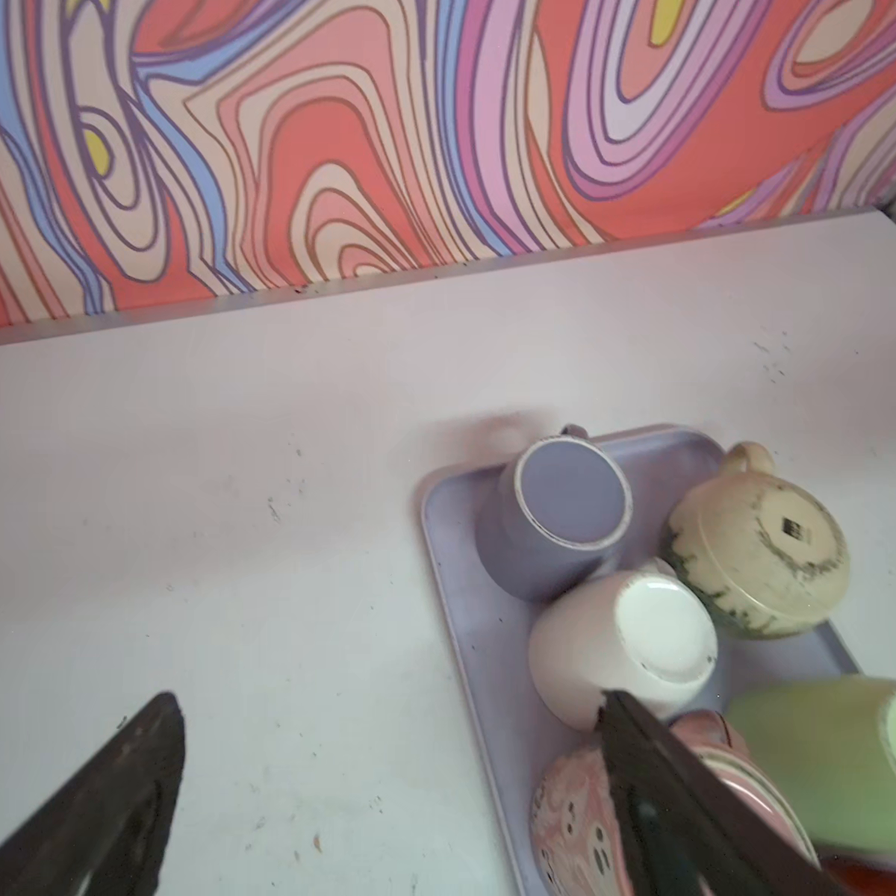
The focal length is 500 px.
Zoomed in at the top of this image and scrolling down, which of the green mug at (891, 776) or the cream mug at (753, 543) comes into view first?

The cream mug

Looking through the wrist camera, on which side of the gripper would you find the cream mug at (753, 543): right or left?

Right

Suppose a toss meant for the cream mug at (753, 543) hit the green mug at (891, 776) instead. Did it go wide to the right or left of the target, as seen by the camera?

Right

